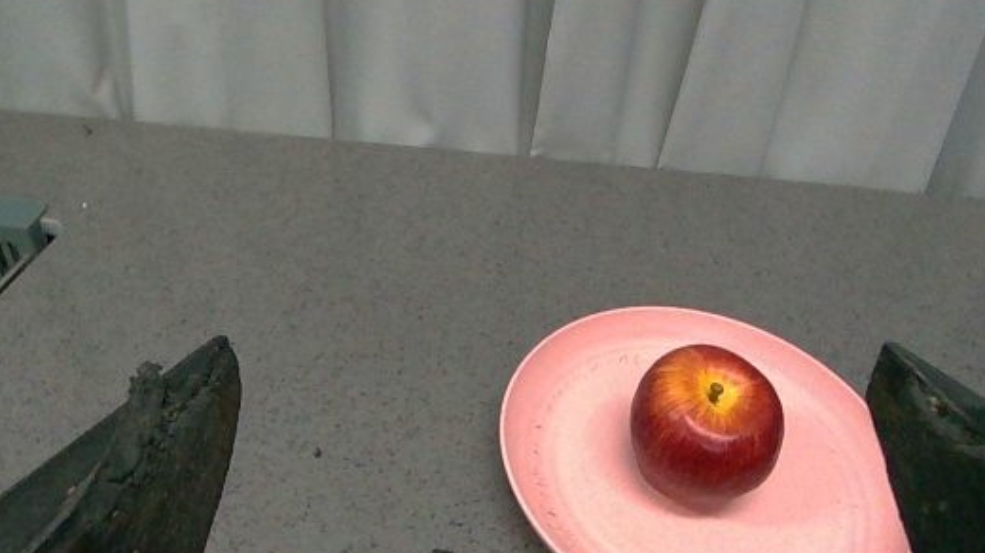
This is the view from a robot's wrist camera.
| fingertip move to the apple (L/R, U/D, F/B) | right 10.6 centimeters / down 20.7 centimeters / forward 21.2 centimeters |
